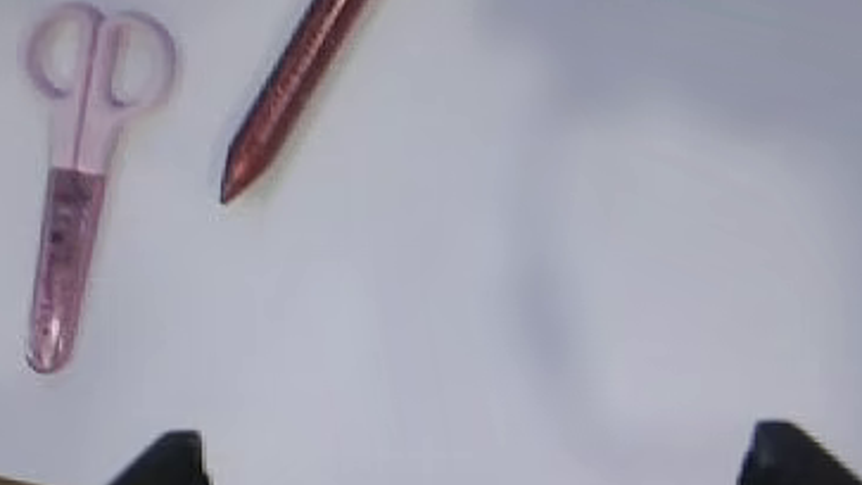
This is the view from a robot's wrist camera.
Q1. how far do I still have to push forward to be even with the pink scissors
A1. About 10.9 inches

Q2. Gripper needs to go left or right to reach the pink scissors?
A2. Left

